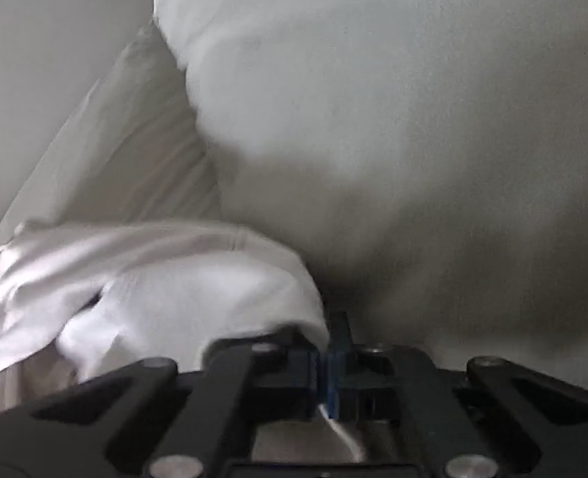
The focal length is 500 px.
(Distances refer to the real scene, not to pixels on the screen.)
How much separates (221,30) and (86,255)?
170 mm

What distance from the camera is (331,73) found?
183 mm

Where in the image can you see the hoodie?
(153, 278)

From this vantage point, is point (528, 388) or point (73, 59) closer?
point (528, 388)

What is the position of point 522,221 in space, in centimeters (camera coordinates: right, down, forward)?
(5.7, -0.4, 11.7)

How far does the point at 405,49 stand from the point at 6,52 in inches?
21.86

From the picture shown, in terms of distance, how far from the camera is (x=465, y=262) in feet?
0.424

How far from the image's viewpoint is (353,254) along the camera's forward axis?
166 mm

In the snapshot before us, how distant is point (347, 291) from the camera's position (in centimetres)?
16.7

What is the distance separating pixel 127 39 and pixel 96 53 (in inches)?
1.64

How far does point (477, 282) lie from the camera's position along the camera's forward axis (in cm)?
12.6

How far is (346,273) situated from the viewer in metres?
0.168

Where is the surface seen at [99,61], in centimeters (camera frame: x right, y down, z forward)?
(-23.0, -20.2, 53.1)

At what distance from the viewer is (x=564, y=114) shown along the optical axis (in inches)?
4.29

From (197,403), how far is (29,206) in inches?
20.08

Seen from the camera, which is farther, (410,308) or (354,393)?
(410,308)

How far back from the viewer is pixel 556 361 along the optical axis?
108 millimetres

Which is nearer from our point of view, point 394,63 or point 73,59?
point 394,63
